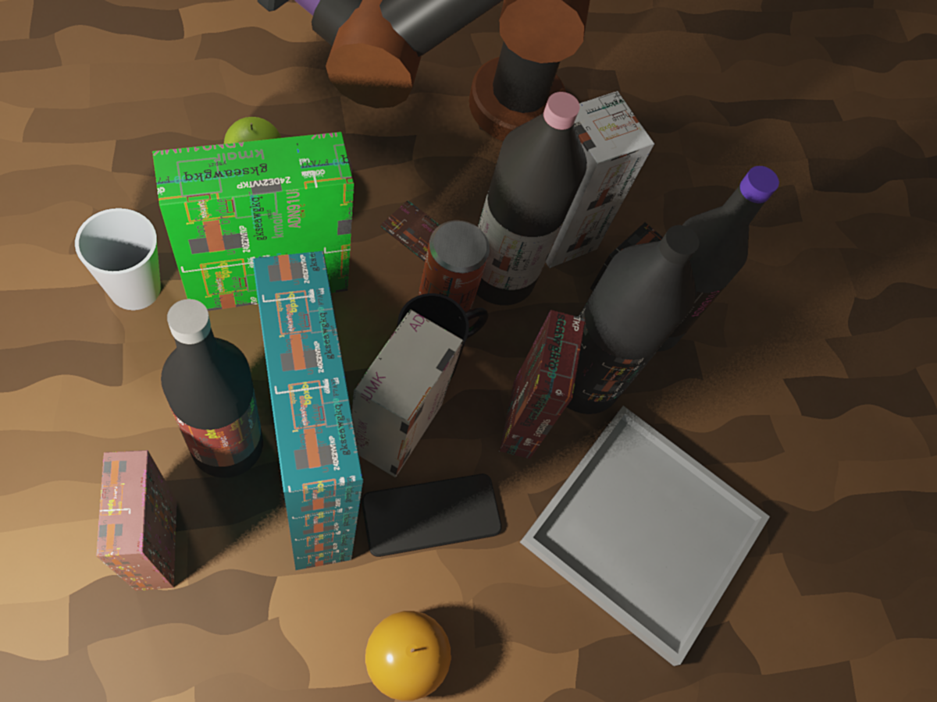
Q: Depth-wise, how much farther is the phone at (430, 515) than the box at (137, 521)? No need to be exact.
A: About 201mm.
Q: Depth-wise, how much farther is the spot at (934, 42) than the tray at (646, 534)? No need to be exact.
A: About 416mm.
Q: Depth-wise, how much farther is the spot at (640, 403) than the spot at (210, 624)? No need to be exact.
A: About 173mm.
Q: Depth-wise, how much farther is the spot at (485, 167) than the spot at (563, 553)? No need to be exact.
A: About 204mm.
Q: distance from the box at (137, 521) to the tray at (646, 534)? No need to be exact.
A: About 531mm.
Q: Estimate how far from the lens the spot at (582, 216) is. No need to be exact.
A: About 994mm.
Q: how far between the phone at (430, 515) and the spot at (934, 42)
No need to be exact.
A: About 1115mm.
